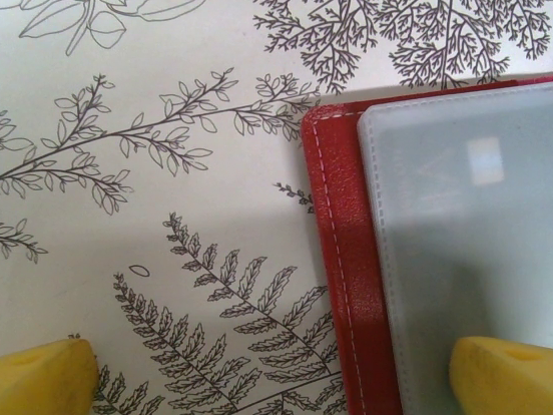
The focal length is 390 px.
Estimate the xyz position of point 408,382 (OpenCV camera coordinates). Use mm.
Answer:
(33, 43, 95)

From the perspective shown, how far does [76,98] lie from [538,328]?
0.431ft

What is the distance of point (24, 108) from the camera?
0.324 ft

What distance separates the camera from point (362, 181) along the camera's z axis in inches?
3.78

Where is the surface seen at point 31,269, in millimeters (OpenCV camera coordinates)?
(-61, 15, 96)

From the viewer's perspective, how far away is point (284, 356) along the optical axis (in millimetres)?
98

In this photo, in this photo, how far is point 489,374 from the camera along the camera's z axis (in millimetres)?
82

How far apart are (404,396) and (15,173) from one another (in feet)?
0.367

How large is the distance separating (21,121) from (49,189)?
0.019 metres

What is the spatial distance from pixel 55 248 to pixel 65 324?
0.062ft

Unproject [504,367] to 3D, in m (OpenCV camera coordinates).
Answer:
(0.046, 0.032, 0.077)

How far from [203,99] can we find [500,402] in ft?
0.317

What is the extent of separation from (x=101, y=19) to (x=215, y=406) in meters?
0.103

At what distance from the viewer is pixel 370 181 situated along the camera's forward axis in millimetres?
95

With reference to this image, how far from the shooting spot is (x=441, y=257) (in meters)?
0.096

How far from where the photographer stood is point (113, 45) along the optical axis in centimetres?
10.1

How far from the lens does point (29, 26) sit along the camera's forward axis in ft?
0.329

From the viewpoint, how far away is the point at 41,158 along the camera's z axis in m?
0.098
